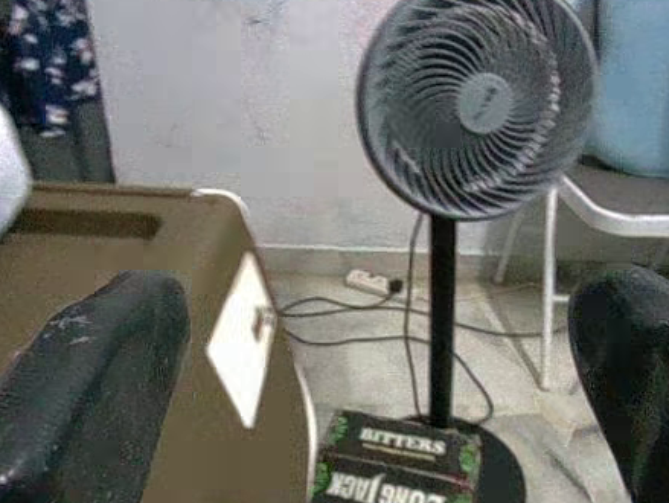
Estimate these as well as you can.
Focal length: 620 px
As far as I can tell, pixel (285, 433) is 37.6cm from the camera.
From the camera's viewpoint, the farther of pixel (666, 339) and pixel (19, 101) is pixel (19, 101).
Comparing how far pixel (337, 438) and pixel (465, 55) are from the camera, the farther is pixel (337, 438).
